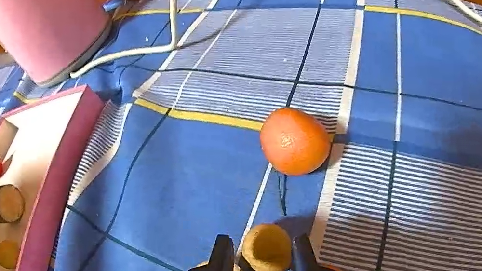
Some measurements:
Input: Is it untrue that the orange at (296, 144) is not left of the pink kettle?
A. yes
B. no
Output: B.
Input: When a scanner sweeps this picture from top to bottom, does it reach the orange at (296, 144) earlier than the pink kettle?
A. yes
B. no
Output: B.
Input: Moving the pink kettle which way, right or left, would make it more off-centre in the picture?
A. left
B. right
Output: A.
Input: Sharing only one half of the picture, left or right, which half would mostly leave out the blue plaid cloth at (480, 190)?
A. left
B. right
Output: A.
Input: Would the camera flash's light be weaker by the time it reached the orange at (296, 144) than at the pink kettle?
A. yes
B. no
Output: B.
